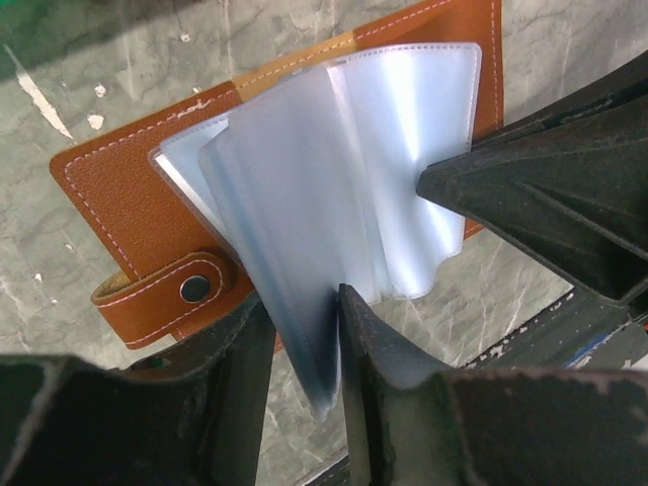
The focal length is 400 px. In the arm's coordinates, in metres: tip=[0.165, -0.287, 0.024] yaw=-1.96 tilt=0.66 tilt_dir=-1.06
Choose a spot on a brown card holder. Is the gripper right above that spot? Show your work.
Brown card holder: at (160, 247)
Going straight down, the gripper lands at: (308, 277)
Offset right in the image ≈ -0.054 m
Offset up in the image ≈ 0.024 m
Image right, in the arm's axes = (cos(yaw), sin(yaw)) = (cos(-1.96), sin(-1.96)) = (-0.379, -0.925)
Image up, in the arm's axes = (-sin(yaw), cos(yaw)) = (0.925, -0.379)
Move = offset right · image right + offset up · image up = -0.054 · (-0.379, -0.925) + 0.024 · (0.925, -0.379) = (0.043, 0.041) m
New position = tip + move = (0.165, -0.287) + (0.043, 0.041) = (0.208, -0.246) m
Length of the move = √(0.043² + 0.041²) = 0.059 m
Lined up (within 0.02 m)? 0.059 ≥ 0.02, so no
